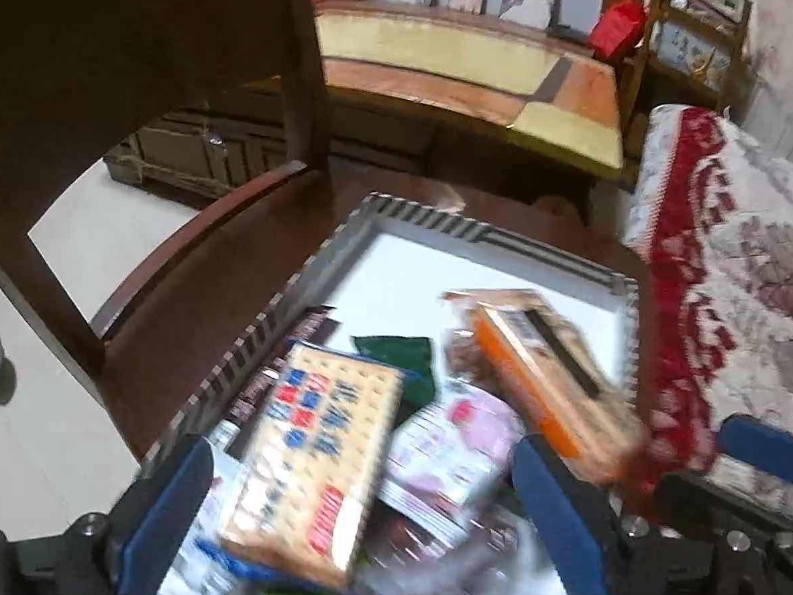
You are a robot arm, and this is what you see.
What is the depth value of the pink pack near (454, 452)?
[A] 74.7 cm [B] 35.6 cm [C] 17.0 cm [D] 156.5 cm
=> [C]
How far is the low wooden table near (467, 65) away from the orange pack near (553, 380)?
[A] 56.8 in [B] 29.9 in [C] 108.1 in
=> [B]
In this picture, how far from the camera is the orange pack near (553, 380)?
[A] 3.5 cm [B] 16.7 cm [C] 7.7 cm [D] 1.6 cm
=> [B]
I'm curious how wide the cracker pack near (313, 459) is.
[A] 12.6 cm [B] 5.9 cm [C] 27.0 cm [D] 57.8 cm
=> [B]
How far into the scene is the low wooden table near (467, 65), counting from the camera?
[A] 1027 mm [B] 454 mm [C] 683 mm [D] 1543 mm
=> [C]
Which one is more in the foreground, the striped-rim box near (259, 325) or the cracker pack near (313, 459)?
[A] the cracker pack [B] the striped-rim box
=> [A]
